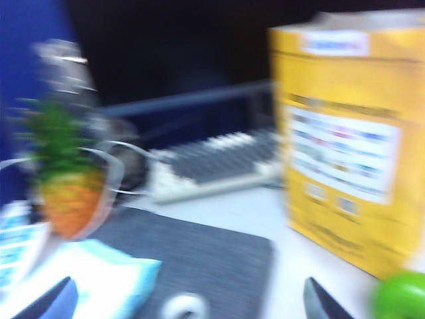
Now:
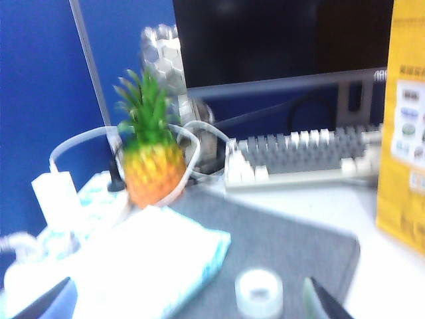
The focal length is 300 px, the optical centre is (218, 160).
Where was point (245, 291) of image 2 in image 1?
out of view
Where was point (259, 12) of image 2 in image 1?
[164, 33]
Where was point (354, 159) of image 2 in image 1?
[268, 162]
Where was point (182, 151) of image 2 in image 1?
[104, 174]
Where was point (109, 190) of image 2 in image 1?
[27, 223]
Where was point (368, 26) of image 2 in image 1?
[268, 43]
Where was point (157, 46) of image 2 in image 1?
[61, 66]
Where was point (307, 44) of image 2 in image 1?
[214, 62]
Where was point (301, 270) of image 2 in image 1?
[224, 283]
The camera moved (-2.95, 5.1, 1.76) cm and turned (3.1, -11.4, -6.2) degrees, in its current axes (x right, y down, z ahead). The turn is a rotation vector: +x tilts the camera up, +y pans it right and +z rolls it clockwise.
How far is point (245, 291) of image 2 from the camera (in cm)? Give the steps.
Match in image 1: out of view, so can't triangulate
Depth ≈ 29.1 cm
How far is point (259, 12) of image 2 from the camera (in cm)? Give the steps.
Match in image 1: (164, 33)
Lens distortion: small
Without the rotation = (164, 33) rotated by (-3.1, 11.4, 6.2) degrees = (237, 51)
Shift in y = 51 − 12 = 39 px
Pixels from centre = 51 − 160 = -109 px
Depth = (focal length × move down − pixels from centre × move ahead) / shift = (300 × 5.1 − (-109) × 1.76) / 39 = (1530 − (-191.84)) / 39 = 1721.84 / 39 = 44.1 cm
